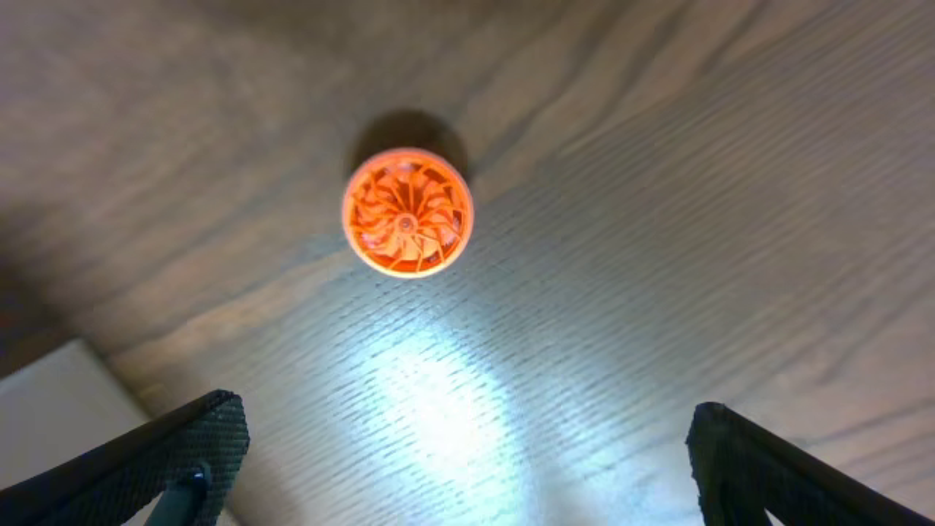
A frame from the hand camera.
Input: Tell me the width of the round orange lattice toy seen at (406, 214) in the real world. Round it. Reply in plain English.
Output: From the image, the width of the round orange lattice toy seen at (406, 214) is estimated at 0.05 meters.
Input: what depth is the round orange lattice toy seen at (406, 214) at
Round it. Reply in plain English.
Output: The image puts the round orange lattice toy seen at (406, 214) at a depth of 0.18 meters.
